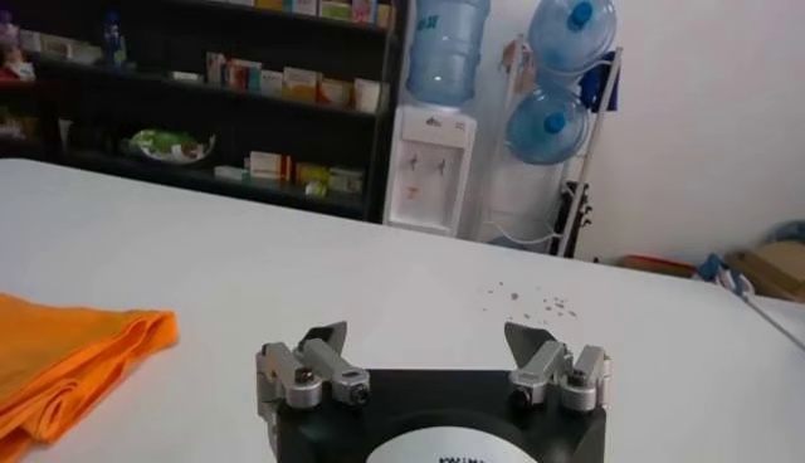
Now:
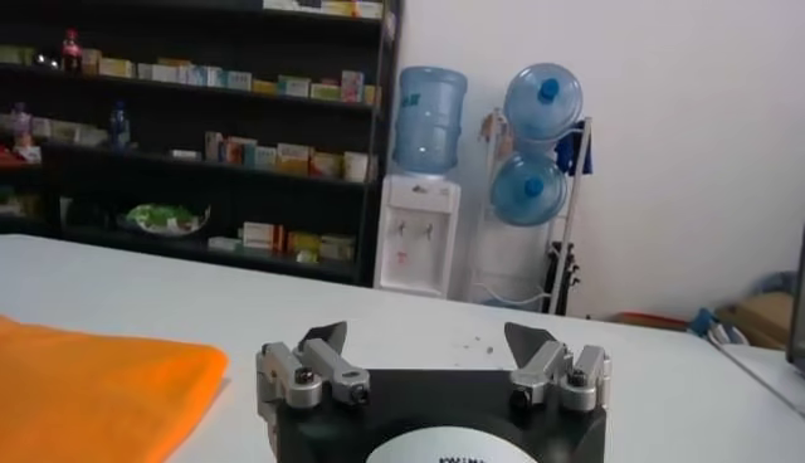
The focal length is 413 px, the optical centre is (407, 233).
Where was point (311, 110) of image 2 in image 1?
[319, 30]
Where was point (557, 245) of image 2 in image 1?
[572, 186]
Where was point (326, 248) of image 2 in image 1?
[335, 180]
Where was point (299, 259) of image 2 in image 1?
[308, 191]
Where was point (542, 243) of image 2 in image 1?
[556, 182]
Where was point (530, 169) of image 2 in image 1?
[550, 104]
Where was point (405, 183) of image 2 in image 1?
[419, 114]
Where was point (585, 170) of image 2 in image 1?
[610, 106]
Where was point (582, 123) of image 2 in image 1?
[613, 55]
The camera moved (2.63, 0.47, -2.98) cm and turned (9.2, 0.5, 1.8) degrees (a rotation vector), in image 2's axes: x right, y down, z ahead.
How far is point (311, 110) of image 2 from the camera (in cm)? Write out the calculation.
Match in image 1: (319, 30)
Lens distortion: small
With the camera's turn undone = (319, 30) rotated by (-9.2, -0.5, -1.8) degrees = (316, 109)
Disparity in x = 316 − 311 = 5 px, too small to triangulate
Estimated depth ≈ 191.4 cm
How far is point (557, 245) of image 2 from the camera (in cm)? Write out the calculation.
Match in image 1: (572, 186)
Lens distortion: small
With the camera's turn undone = (572, 186) rotated by (-9.2, -0.5, -1.8) degrees = (566, 248)
Disparity in x = 566 − 557 = 9 px, too small to triangulate
Estimated depth ≈ 184.5 cm
